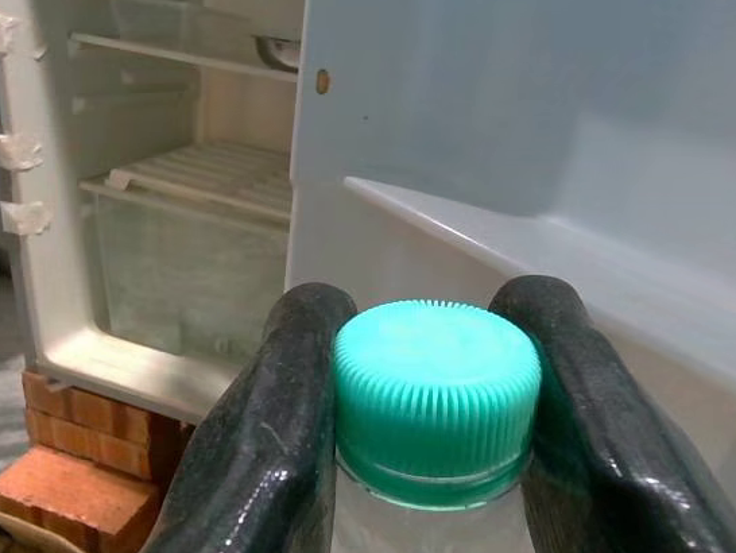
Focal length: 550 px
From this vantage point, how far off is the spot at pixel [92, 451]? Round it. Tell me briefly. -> Relative to the camera, the spot at pixel [92, 451] sits at a depth of 81 centimetres.
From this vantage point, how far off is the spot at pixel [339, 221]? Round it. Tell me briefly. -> Relative to the camera, the spot at pixel [339, 221] sits at a depth of 37 centimetres.
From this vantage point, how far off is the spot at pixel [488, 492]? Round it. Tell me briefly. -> Relative to the camera, the spot at pixel [488, 492] sits at a depth of 7 centimetres.
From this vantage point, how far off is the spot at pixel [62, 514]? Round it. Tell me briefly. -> Relative to the camera, the spot at pixel [62, 514] sits at a depth of 74 centimetres.
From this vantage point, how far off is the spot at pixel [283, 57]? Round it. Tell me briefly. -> Relative to the camera, the spot at pixel [283, 57] sits at a depth of 58 centimetres.
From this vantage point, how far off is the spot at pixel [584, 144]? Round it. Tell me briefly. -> Relative to the camera, the spot at pixel [584, 144] sits at a depth of 29 centimetres.
